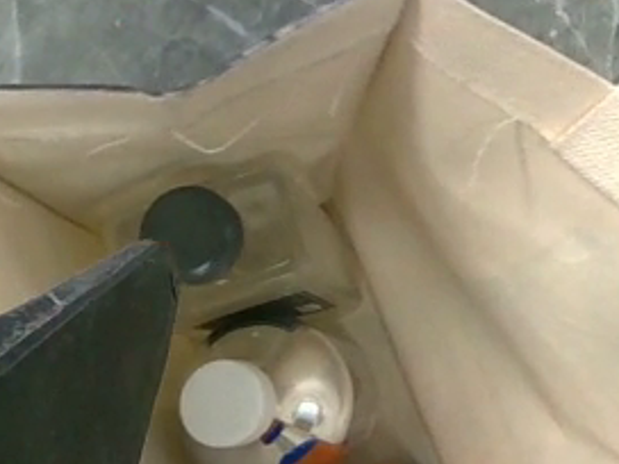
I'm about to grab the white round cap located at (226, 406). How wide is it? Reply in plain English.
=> The real width of the white round cap located at (226, 406) is roughly 3.3 centimeters.
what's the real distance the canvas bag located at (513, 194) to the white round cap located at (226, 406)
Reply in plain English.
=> Measured in 3D, the distance from the canvas bag located at (513, 194) to the white round cap located at (226, 406) is 12.7 centimeters.
